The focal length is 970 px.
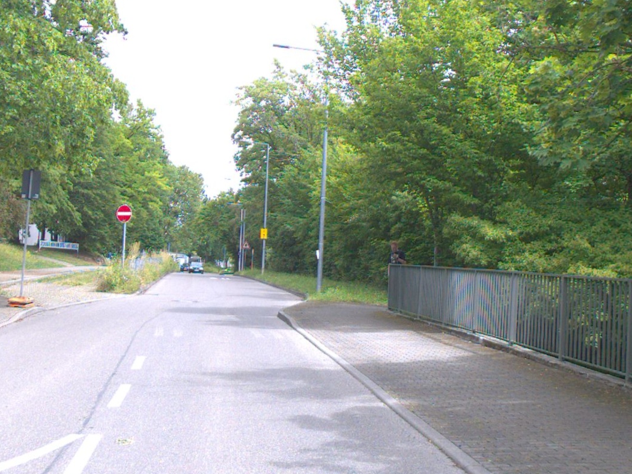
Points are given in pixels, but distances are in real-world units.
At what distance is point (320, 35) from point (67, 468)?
1782 centimetres

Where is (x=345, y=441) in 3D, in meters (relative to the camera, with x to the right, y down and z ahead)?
(0.24, 1.58, 7.90)

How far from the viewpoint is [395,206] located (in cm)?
3215

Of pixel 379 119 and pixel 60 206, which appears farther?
pixel 60 206

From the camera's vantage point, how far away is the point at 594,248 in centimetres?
1744

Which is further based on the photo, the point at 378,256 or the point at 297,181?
the point at 297,181

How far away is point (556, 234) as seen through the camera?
59.9 feet

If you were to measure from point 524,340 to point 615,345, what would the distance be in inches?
124

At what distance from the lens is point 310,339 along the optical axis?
56.1 ft

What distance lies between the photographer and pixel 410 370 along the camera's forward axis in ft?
41.0

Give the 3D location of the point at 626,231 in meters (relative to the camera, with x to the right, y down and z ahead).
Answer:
(5.65, -0.09, 18.01)

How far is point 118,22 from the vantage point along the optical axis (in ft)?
66.8

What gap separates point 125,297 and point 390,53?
1308cm

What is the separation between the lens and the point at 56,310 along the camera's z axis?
22.6 metres

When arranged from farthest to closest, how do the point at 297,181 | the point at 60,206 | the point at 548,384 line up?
the point at 60,206
the point at 297,181
the point at 548,384

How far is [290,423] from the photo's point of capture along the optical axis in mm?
8708

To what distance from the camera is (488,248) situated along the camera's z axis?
18.4m

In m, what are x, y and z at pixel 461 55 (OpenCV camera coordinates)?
(2.86, -3.40, 19.30)

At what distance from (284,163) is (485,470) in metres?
56.7

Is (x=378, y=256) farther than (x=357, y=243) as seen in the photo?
No

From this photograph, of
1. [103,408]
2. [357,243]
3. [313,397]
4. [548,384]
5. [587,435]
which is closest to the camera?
[587,435]

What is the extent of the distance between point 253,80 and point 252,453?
56658 millimetres

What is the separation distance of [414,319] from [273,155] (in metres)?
46.1
